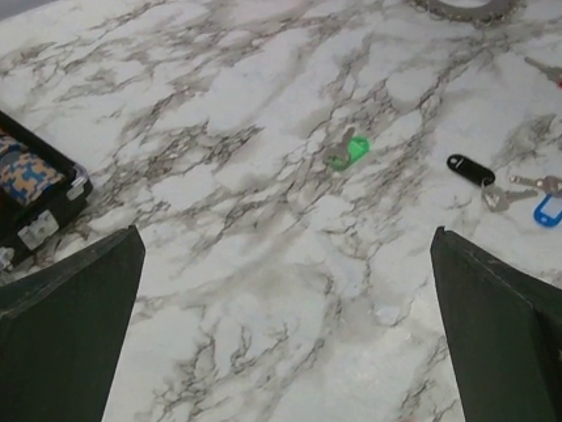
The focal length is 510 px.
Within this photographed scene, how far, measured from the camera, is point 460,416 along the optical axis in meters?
0.360

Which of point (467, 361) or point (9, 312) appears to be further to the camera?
point (467, 361)

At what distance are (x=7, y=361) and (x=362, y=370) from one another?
32.3 centimetres

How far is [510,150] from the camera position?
49.4 centimetres

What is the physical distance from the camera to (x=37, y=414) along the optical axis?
9.7 centimetres

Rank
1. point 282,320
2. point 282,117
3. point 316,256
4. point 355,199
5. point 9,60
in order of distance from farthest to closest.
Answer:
point 9,60 → point 282,117 → point 355,199 → point 316,256 → point 282,320

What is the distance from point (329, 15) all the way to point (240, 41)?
0.119 meters

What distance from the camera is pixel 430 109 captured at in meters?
0.525

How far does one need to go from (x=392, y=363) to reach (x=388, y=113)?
0.848 feet

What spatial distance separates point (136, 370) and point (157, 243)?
0.106 meters

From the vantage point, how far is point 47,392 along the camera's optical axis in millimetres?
101

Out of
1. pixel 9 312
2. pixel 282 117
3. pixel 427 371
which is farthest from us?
pixel 282 117

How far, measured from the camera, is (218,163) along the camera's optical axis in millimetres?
489

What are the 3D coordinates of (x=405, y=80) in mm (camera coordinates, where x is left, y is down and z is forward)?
(-137, -143, 551)

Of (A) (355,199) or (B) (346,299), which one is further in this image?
(A) (355,199)

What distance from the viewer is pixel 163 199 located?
467 mm

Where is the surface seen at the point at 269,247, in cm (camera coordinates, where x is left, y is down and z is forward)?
(1.0, 3.0, 43.8)

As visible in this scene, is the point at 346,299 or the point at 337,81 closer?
the point at 346,299

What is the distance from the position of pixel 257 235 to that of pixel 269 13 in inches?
12.47

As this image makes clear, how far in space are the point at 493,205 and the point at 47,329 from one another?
1.408 ft

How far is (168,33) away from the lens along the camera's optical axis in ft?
1.968

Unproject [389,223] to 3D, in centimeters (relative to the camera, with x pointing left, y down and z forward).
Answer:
(-9.6, 1.1, 44.9)

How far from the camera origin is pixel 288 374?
1.244ft
